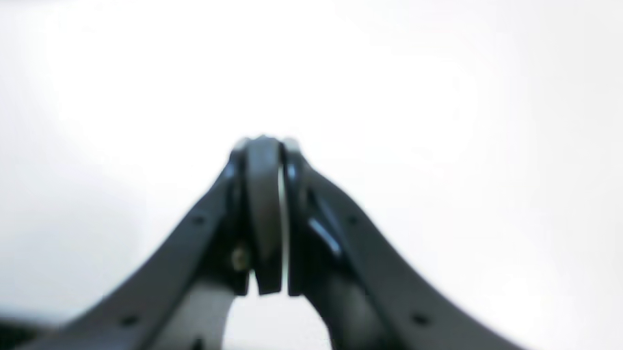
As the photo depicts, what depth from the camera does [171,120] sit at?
0.205 meters

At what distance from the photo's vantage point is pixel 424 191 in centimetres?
20.9

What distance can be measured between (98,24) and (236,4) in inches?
3.33

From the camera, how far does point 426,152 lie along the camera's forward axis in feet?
0.713

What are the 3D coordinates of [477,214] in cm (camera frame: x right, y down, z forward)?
(8.8, 2.1, 20.8)

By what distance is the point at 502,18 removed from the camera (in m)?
0.258

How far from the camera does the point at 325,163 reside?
20.8 cm

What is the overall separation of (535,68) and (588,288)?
0.132 metres

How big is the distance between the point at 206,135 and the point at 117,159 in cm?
5.0

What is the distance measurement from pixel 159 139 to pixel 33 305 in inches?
4.02

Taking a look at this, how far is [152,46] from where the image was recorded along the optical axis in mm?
219

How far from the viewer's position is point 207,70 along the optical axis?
0.218m

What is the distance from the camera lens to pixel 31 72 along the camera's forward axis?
204 millimetres

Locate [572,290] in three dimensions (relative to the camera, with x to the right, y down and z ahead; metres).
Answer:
(0.133, 0.059, 0.201)

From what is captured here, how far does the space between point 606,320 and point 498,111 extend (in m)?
0.123

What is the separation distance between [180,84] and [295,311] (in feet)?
0.463

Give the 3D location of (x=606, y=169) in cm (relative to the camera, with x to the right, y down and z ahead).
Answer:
(16.7, -0.2, 22.7)

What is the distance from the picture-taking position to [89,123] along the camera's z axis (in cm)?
19.8
